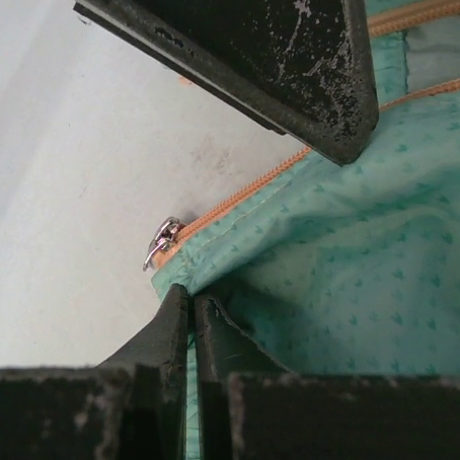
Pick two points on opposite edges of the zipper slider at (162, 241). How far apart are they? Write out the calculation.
True size ~ 2.4 cm
Edge pixels: (146, 268), (176, 218)
Size in pixels = sqrt((176 - 146)**2 + (268 - 218)**2) = 58 px
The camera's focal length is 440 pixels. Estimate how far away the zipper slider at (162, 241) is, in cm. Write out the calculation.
Distance from the camera = focal length * true size / size in pixels = 440 * 2.4 / 58 = 18.2 cm
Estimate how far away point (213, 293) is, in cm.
14.7
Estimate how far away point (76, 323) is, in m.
0.20
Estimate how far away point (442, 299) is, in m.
0.11
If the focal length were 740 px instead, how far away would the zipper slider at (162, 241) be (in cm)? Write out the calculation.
Distance from the camera = focal length * true size / size in pixels = 740 * 2.4 / 58 = 30.6 cm
